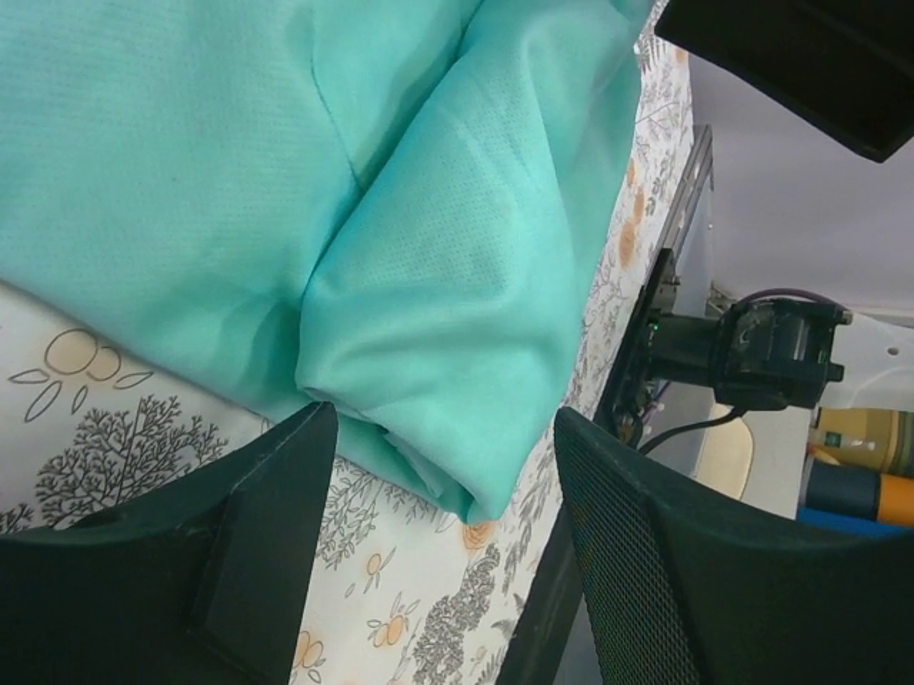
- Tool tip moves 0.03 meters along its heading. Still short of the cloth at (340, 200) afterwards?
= yep
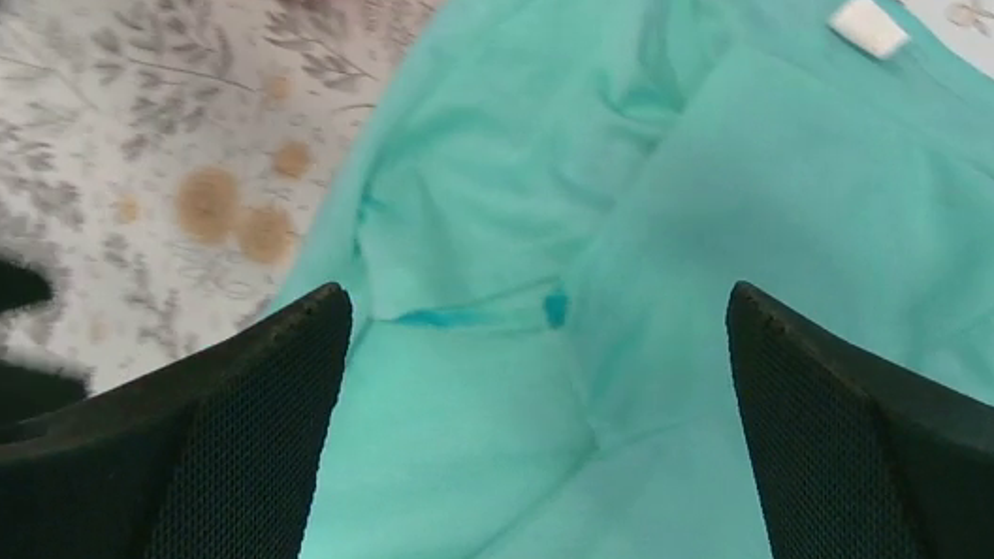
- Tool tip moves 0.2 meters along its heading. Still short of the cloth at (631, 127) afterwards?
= nope
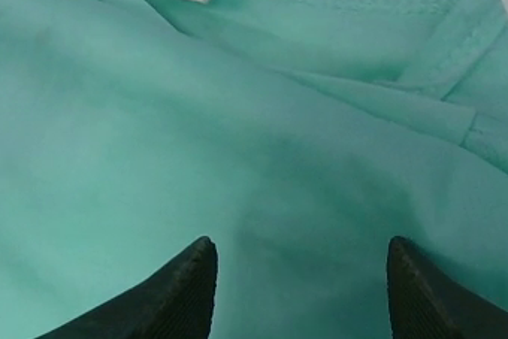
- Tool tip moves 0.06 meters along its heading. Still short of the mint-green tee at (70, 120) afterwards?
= nope
